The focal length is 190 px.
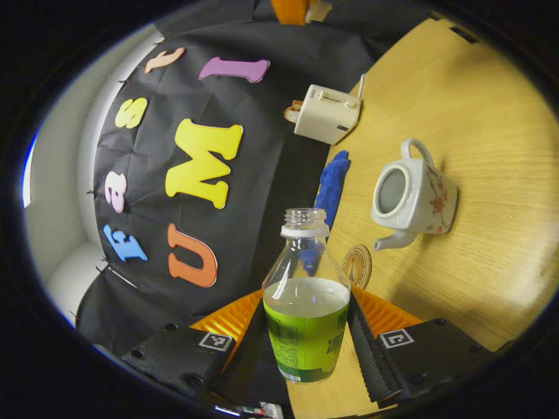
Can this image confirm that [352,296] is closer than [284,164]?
Yes

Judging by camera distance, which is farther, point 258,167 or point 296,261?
point 258,167

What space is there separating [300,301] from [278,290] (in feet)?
0.050

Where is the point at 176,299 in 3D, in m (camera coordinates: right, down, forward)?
(-0.517, 0.482, 0.690)

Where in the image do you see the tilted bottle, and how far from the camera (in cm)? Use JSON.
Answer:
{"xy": [307, 302], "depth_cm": 8.6}

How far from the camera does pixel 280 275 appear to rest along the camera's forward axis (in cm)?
9.9

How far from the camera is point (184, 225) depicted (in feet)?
2.136

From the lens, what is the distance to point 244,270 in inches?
26.23

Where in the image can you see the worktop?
[484, 117]

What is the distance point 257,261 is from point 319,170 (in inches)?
17.12

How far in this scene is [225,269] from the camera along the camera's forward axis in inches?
26.38

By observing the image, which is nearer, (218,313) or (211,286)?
(218,313)

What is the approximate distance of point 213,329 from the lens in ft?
0.244

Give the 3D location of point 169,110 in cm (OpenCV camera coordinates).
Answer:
(-47.8, -45.8, 55.5)

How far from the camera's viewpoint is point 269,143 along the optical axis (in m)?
0.576

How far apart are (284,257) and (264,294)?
0.103ft

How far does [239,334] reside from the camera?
72 mm

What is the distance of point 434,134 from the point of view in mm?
121

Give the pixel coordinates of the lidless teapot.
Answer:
[414, 198]

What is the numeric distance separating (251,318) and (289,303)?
0.026 meters
